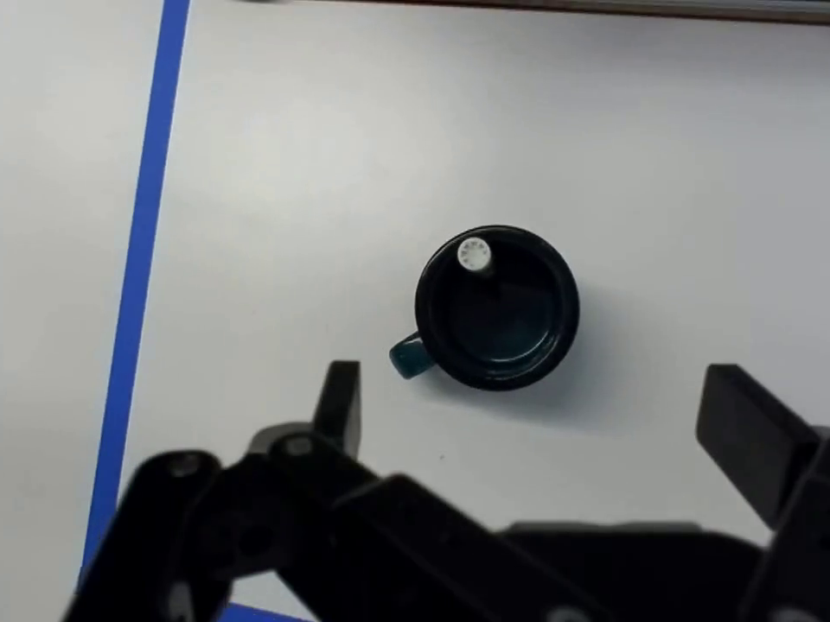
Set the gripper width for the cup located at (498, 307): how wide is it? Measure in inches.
4.0 in
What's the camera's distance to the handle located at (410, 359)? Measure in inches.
16.4 in
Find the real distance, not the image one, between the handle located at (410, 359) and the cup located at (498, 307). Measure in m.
0.093 m
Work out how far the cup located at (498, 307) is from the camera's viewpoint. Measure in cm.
47.3 cm
